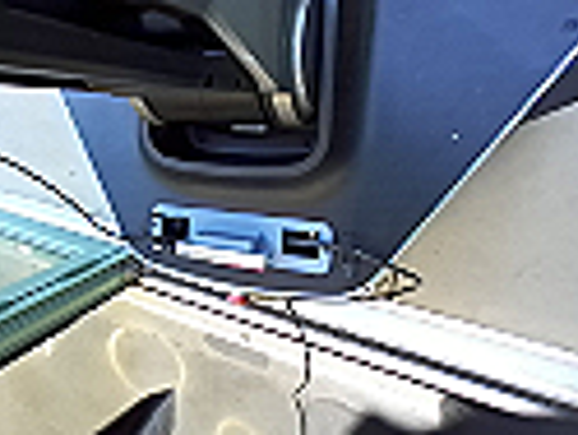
> Does the sill strip at (446, 340) sit beyond the 40 cm mark from the camera? True or false?
true
> dist the sill strip at (446, 340) to the spot at pixel (265, 99)?
56.1 cm
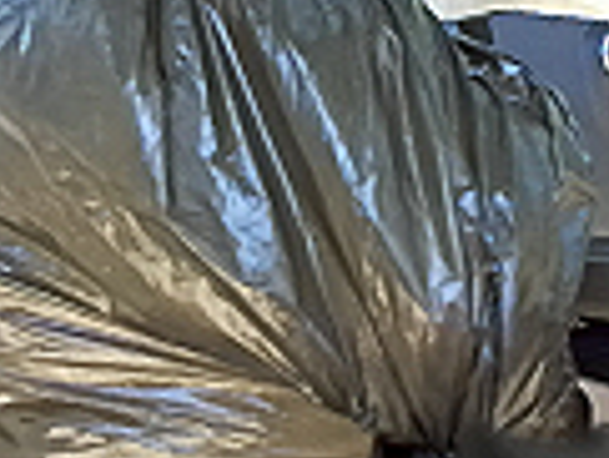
> Does the black trash bag at (234, 218) sit beyond the 30 cm mark from the camera? True or false?
false
> dist the black trash bag at (234, 218) to the spot at pixel (274, 239)?
1.3 cm
